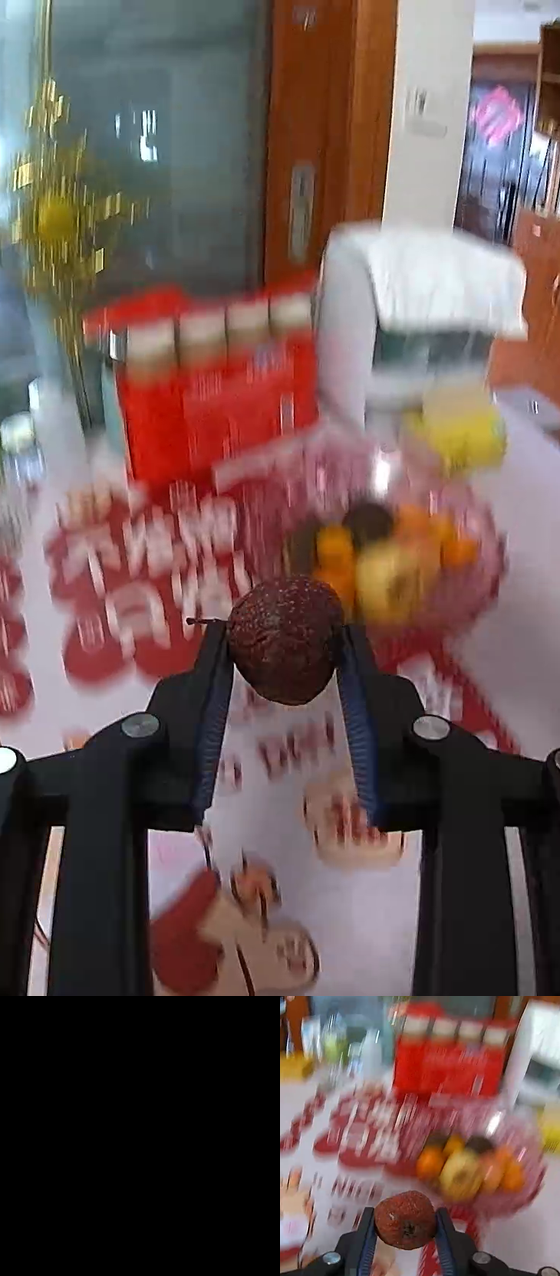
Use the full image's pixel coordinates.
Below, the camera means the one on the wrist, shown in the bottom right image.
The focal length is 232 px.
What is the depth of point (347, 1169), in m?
0.42
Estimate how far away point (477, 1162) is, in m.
0.33
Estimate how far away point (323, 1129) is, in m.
0.48
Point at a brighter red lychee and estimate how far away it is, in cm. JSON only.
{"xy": [405, 1224], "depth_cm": 10.4}
